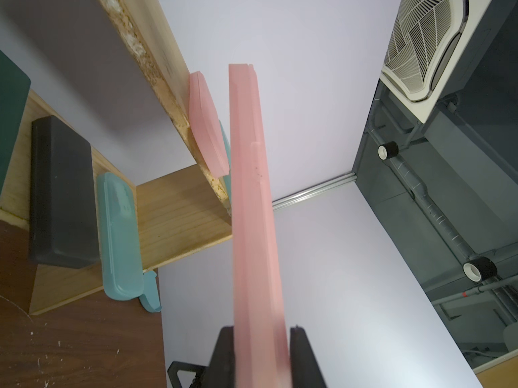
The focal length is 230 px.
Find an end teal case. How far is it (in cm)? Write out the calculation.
Location: (122, 264)
Endpoints: (114, 174), (124, 300)
Size in pixels = sqrt((124 - 114)^2 + (300 - 174)^2) = 126 px
Real size: about 21.3 cm
Depth = focal length * real size / size in pixels = 230 * 21.3 / 126 = 38.9 cm
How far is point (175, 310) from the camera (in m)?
0.85
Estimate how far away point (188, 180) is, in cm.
50.2
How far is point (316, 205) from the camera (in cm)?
98.8
